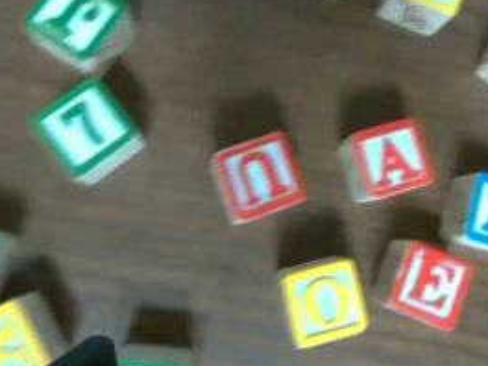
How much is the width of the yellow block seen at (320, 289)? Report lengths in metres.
0.031
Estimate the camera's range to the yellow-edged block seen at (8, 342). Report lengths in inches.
8.7
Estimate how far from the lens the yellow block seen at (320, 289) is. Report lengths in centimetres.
24.2
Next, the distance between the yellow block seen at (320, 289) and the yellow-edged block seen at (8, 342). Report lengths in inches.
4.7
